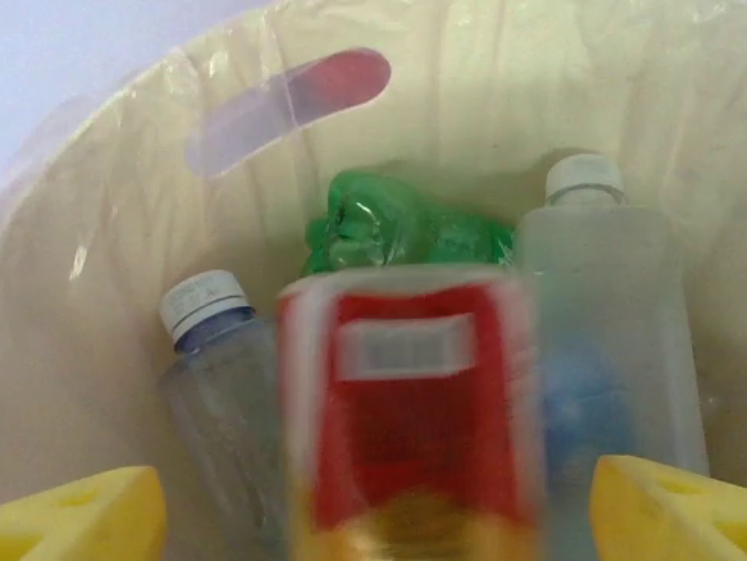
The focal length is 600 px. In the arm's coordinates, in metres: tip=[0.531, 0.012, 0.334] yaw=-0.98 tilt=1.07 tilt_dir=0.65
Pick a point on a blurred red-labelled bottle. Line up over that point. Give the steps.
Blurred red-labelled bottle: pixel (407, 441)
Spot straight below the gripper: (391, 525)
Offset right in the image ≈ 0.004 m
Offset up in the image ≈ 0.015 m
Image right, in the arm's axes = (cos(yaw), sin(yaw)) = (cos(-0.98), sin(-0.98)) = (0.557, -0.830)
Image up, in the arm's axes = (-sin(yaw), cos(yaw)) = (0.830, 0.557)
Move = offset right * image right + offset up * image up = 0.004 * (0.557, -0.830) + 0.015 * (0.830, 0.557) = (0.015, 0.005) m
Goal = tip + move = (0.531, 0.012) + (0.015, 0.005) = (0.546, 0.017) m
Distance to move = sqrt(0.015^2 + 0.005^2) = 0.016 m
Lined up before moving (within 0.02 m)? 0.016 < 0.02, so yes
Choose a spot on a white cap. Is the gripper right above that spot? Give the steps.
White cap: pixel (205, 302)
Spot straight below the gripper: (391, 525)
Offset right in the image ≈ -0.074 m
Offset up in the image ≈ 0.095 m
Image right, in the arm's axes = (cos(yaw), sin(yaw)) = (cos(-0.98), sin(-0.98)) = (0.557, -0.830)
Image up, in the arm's axes = (-sin(yaw), cos(yaw)) = (0.830, 0.557)
Move = offset right * image right + offset up * image up = -0.074 * (0.557, -0.830) + 0.095 * (0.830, 0.557) = (0.038, 0.114) m
Goal = tip + move = (0.531, 0.012) + (0.038, 0.114) = (0.569, 0.126) m
Distance to move = sqrt(0.038^2 + 0.114^2) = 0.120 m
Lined up (within 0.02 m)? 0.120 >= 0.02, so no
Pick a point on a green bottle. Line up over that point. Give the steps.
Green bottle: pixel (383, 229)
Spot straight below the gripper: (391, 525)
Offset right in the image ≈ -0.005 m
Offset up in the image ≈ 0.131 m
Image right, in the arm's axes = (cos(yaw), sin(yaw)) = (cos(-0.98), sin(-0.98)) = (0.557, -0.830)
Image up, in the arm's axes = (-sin(yaw), cos(yaw)) = (0.830, 0.557)
Move = offset right * image right + offset up * image up = -0.005 * (0.557, -0.830) + 0.131 * (0.830, 0.557) = (0.106, 0.077) m
Goal = tip + move = (0.531, 0.012) + (0.106, 0.077) = (0.637, 0.089) m
Distance to move = sqrt(0.106^2 + 0.077^2) = 0.131 m
Lined up before moving (within 0.02 m)? 0.131 >= 0.02, so no
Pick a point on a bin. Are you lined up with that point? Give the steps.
Bin: pixel (57, 317)
Spot straight below the gripper: (391, 525)
Offset right in the image ≈ -0.100 m
Offset up in the image ≈ 0.066 m
Image right, in the arm's axes = (cos(yaw), sin(yaw)) = (cos(-0.98), sin(-0.98)) = (0.557, -0.830)
Image up, in the arm's axes = (-sin(yaw), cos(yaw)) = (0.830, 0.557)
Move = offset right * image right + offset up * image up = -0.100 * (0.557, -0.830) + 0.066 * (0.830, 0.557) = (-0.001, 0.120) m
Goal = tip + move = (0.531, 0.012) + (-0.001, 0.120) = (0.530, 0.132) m
Distance to move = sqrt((-0.001)^2 + 0.120^2) = 0.120 m
Lined up (within 0.02 m)? 0.120 >= 0.02, so no
